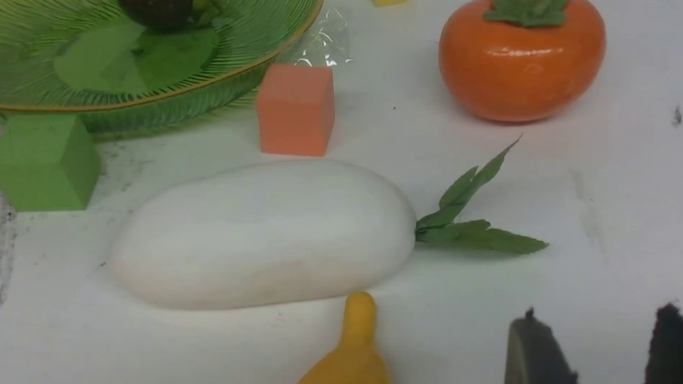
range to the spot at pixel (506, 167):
14 inches.
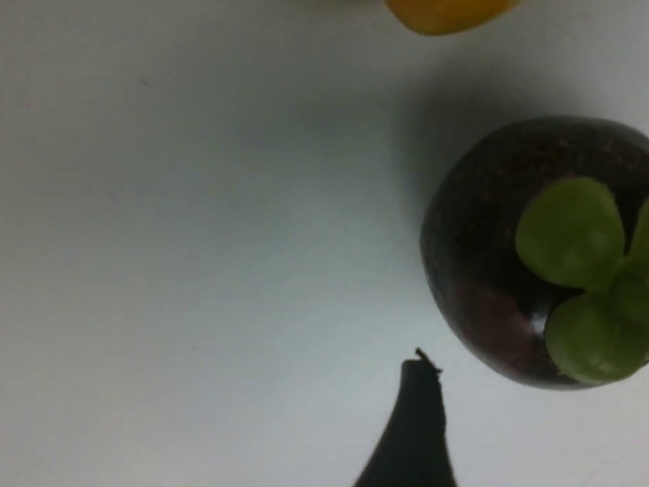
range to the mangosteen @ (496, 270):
5 inches.
